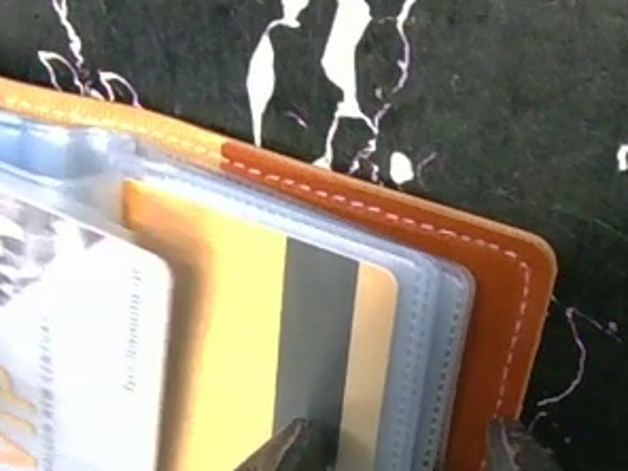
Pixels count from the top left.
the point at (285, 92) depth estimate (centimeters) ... 15.1
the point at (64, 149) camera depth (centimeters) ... 16.6
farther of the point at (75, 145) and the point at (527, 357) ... point at (75, 145)
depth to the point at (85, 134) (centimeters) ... 16.8
